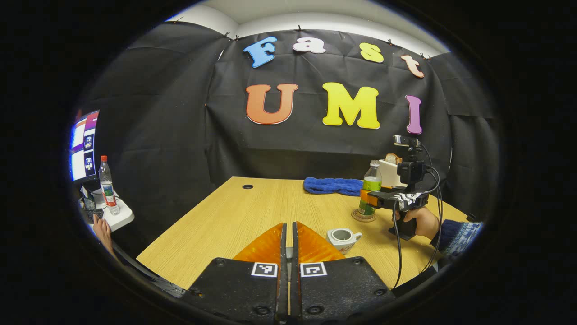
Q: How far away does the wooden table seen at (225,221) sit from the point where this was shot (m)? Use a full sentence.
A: The distance between the lens and the wooden table seen at (225,221) is 0.368 m.
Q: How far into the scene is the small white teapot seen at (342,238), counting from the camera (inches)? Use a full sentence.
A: From the viewpoint of this photo, the small white teapot seen at (342,238) is 10.3 in away.
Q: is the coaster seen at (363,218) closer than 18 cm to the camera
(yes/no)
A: no
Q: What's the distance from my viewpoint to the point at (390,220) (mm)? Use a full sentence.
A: The distance from the camera to the point at (390,220) is 358 mm.
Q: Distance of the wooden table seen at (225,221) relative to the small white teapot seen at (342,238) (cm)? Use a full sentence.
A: As the crow flies, the small white teapot seen at (342,238) to the wooden table seen at (225,221) is 32.2 cm.
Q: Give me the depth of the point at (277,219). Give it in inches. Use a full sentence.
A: From where the picture was taken, the point at (277,219) is about 16.0 in away.
